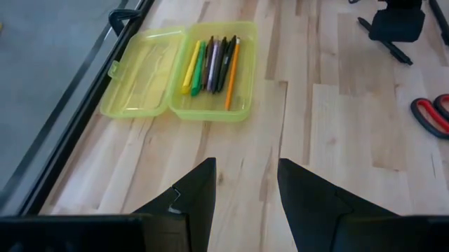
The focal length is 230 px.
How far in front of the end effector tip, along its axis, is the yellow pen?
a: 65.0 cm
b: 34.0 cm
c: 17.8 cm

b: 34.0 cm

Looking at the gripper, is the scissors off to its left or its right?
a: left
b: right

b: right

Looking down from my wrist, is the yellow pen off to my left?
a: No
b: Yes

b: Yes

